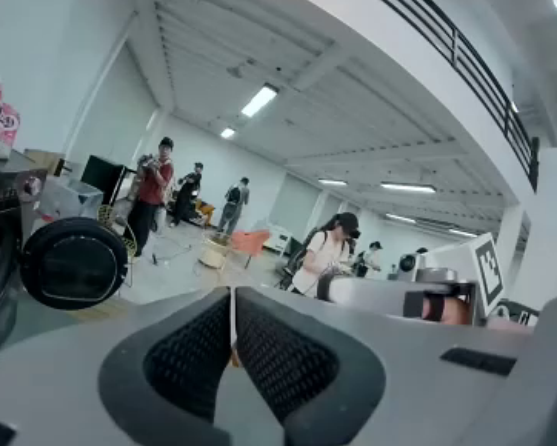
Any idea how far point 159,86 is from point 293,154 (metres)? Format: JSON
Answer: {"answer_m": 3.29}
Any idea how far point 320,5 is from point 40,83 (metres)? Format: JSON
Answer: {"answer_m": 2.00}
Any idea how far point 206,154 is from point 242,123 (metres)? Format: JSON
Answer: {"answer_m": 1.04}
Depth estimate for point 242,123, please. I need it in metres. Format: JSON
Answer: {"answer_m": 4.53}
what depth is point 334,14 at
I need it in metres. Format: JSON
Answer: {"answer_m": 1.14}
How far does point 293,154 lie from the point of view of this shot (metres)? Format: JSON
Answer: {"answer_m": 5.23}
Please tell me the depth of point 206,154 as seen from the camera. I need it in metres. Format: JSON
Answer: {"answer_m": 4.72}
Can you see whether point 320,5 or point 159,86 is farther from the camera? Format: JSON
Answer: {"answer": "point 159,86"}
